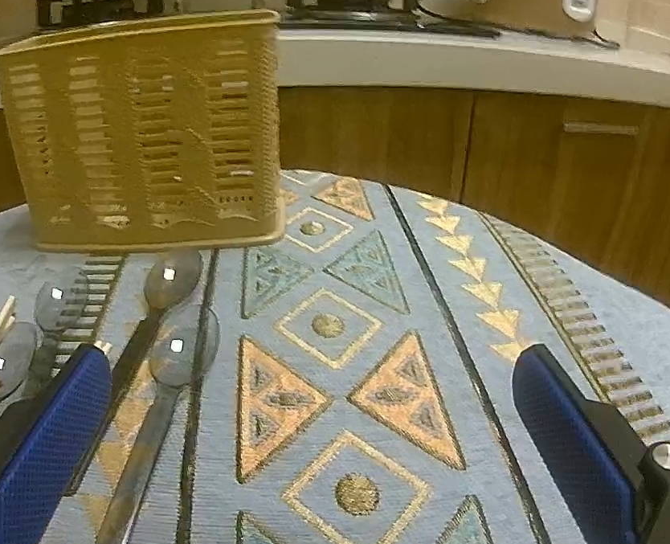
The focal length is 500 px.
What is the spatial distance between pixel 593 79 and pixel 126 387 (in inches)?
23.54

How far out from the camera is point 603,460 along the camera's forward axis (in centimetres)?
7.2

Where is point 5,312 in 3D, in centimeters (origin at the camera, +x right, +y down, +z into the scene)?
(-19.2, 2.9, 24.4)

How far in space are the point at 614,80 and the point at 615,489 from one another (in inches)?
24.56

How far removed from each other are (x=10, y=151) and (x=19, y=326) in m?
0.331

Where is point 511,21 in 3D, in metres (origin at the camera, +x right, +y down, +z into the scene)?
(0.311, -0.424, 0.737)

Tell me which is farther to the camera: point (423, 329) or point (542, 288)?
point (542, 288)

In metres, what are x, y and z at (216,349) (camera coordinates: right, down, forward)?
(-0.059, 0.040, 0.242)

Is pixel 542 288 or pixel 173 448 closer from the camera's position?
pixel 173 448

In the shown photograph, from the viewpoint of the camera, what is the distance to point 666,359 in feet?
0.750

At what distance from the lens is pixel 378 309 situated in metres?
0.271

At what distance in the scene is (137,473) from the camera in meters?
0.179

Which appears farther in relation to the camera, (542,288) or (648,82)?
(648,82)

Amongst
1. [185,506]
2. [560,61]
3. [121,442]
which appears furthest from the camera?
[560,61]

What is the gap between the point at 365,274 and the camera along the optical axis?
29.7 centimetres

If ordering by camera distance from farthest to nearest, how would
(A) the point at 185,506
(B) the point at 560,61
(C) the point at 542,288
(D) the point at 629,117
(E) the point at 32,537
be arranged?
(D) the point at 629,117 → (B) the point at 560,61 → (C) the point at 542,288 → (A) the point at 185,506 → (E) the point at 32,537

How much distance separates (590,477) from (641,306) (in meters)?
0.243

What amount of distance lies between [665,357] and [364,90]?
15.63 inches

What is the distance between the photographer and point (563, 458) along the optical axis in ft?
0.284

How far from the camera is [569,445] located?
85mm

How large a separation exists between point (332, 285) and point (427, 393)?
9.4cm

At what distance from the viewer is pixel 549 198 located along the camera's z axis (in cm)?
62.9

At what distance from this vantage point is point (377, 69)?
1.565 ft
